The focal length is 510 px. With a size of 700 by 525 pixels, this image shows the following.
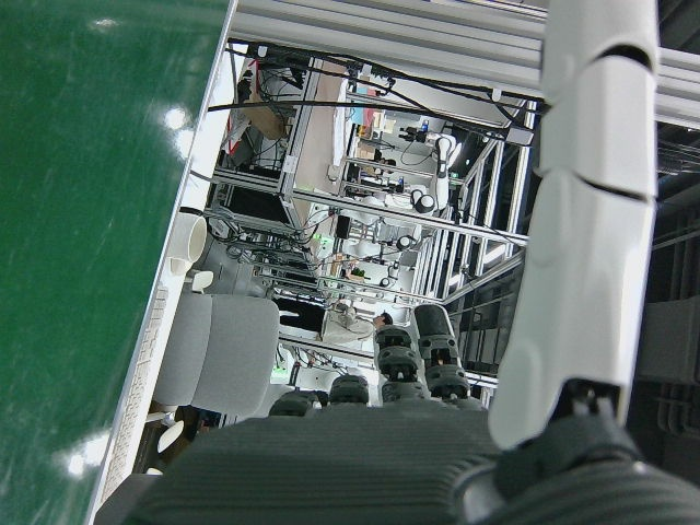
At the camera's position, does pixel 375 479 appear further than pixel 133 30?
No

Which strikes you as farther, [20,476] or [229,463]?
[20,476]

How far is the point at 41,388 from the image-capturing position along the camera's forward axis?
0.669 ft

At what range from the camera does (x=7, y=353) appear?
7.00 inches

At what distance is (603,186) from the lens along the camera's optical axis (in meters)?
0.087

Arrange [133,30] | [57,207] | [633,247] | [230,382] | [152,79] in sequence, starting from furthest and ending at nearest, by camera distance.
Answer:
[230,382], [152,79], [133,30], [57,207], [633,247]

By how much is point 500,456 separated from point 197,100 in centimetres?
28.4

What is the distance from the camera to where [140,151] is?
0.801 ft

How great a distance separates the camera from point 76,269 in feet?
0.687

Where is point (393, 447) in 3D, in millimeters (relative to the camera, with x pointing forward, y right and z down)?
(98, 8, 35)

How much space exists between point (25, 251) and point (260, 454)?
13.3cm

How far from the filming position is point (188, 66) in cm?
28.0

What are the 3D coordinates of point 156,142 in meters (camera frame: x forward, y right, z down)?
(0.260, -0.100, -0.063)

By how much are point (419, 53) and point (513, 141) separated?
0.129m

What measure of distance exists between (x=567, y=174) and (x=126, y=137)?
19.8 centimetres

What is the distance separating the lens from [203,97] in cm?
31.5

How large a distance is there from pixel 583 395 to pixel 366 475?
37 mm

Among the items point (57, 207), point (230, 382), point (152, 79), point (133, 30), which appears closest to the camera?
point (57, 207)

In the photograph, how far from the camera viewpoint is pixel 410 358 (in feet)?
0.783

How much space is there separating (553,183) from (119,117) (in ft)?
0.625

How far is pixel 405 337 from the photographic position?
0.834 feet

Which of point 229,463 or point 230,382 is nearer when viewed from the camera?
point 229,463

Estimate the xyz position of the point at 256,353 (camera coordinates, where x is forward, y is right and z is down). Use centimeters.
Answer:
(186.3, -35.0, 32.2)
